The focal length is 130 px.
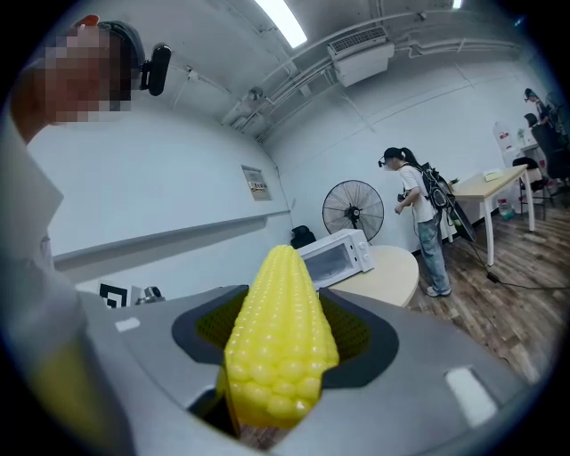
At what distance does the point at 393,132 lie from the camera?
1.462m

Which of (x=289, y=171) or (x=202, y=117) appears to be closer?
(x=202, y=117)

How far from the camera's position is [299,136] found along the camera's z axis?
7.081 feet

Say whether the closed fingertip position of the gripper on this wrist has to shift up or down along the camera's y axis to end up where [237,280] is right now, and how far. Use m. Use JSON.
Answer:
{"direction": "down", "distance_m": 0.517}

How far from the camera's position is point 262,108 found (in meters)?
1.743

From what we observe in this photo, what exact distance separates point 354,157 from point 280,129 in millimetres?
1467

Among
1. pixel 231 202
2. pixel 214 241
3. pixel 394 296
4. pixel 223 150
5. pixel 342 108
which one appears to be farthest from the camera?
pixel 342 108

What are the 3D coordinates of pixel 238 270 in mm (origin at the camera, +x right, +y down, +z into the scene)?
(-470, 480, 1268)

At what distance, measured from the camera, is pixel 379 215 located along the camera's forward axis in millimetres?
1406

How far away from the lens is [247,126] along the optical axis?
195.8cm

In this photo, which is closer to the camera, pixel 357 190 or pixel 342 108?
pixel 357 190

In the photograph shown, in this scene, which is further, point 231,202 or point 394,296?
point 231,202

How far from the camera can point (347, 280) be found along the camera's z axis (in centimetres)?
73.2

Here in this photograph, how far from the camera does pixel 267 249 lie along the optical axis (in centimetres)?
173.4

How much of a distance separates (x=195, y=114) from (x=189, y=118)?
0.187 meters

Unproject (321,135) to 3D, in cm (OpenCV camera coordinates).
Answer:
(62.1, -146.0, 198.6)

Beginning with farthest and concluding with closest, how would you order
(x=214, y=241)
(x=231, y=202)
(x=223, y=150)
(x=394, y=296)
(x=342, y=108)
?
(x=342, y=108)
(x=223, y=150)
(x=231, y=202)
(x=214, y=241)
(x=394, y=296)

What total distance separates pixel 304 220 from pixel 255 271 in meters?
1.307

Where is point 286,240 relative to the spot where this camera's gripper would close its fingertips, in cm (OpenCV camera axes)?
(2.7, 22.0, 188.4)

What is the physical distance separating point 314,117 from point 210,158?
1.877m

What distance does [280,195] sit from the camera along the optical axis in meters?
2.284

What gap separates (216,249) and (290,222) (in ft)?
4.499

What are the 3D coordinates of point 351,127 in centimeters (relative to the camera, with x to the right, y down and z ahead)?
(105.4, -150.9, 174.6)

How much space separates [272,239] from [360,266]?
51.01 inches

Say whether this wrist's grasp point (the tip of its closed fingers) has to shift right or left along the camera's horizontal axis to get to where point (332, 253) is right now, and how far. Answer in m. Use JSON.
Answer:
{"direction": "right", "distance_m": 0.370}

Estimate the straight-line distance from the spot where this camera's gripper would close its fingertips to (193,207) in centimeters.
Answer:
116.5

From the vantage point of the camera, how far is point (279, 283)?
0.104 m
